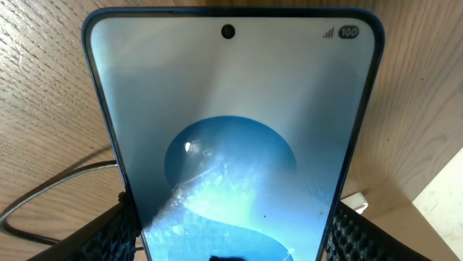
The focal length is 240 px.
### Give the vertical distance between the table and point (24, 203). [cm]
0.0

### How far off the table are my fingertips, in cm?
8.6

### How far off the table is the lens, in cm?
11.9

